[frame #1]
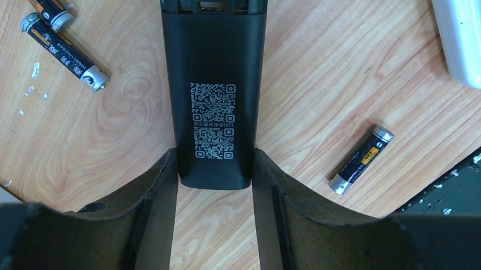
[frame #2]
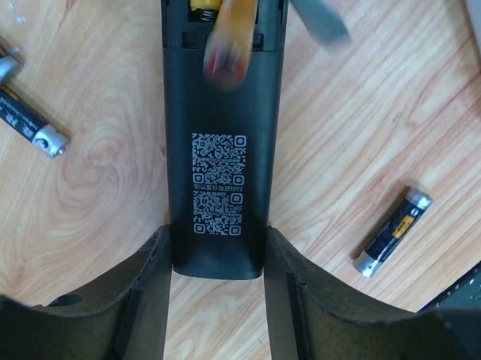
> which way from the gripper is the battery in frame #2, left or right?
right
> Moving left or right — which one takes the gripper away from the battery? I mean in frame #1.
right
